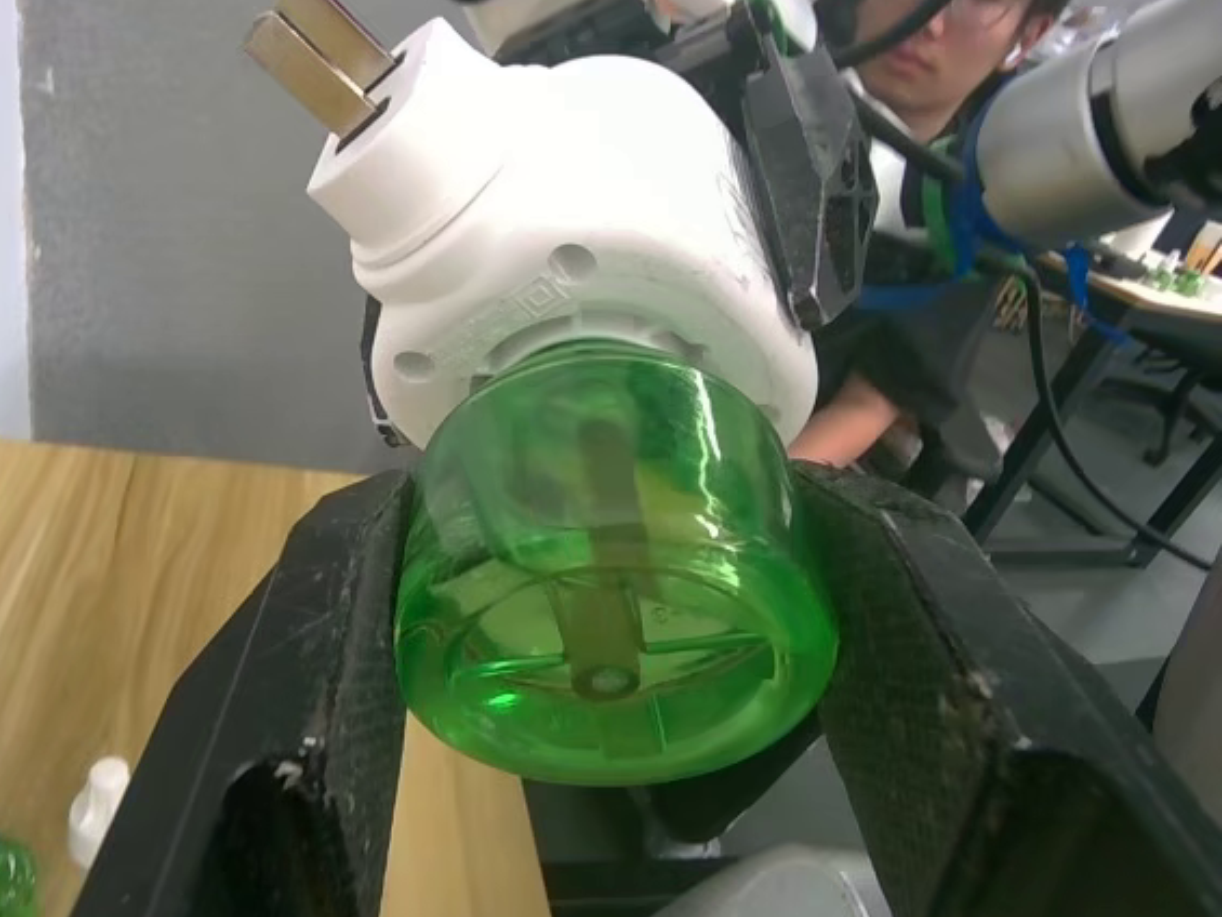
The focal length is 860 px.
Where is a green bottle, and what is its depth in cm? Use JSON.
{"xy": [613, 621], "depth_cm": 7.8}
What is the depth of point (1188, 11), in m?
0.24
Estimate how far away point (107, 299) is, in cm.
66.1
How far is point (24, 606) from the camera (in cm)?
39.6
